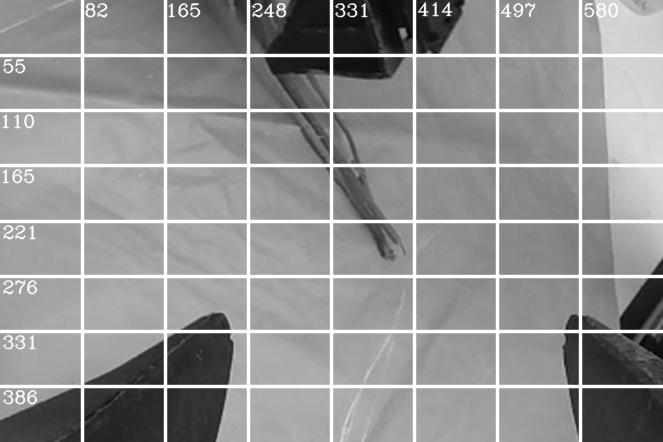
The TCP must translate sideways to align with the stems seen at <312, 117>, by 0.06 m left.
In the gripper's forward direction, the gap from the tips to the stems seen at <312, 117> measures 0.26 m.
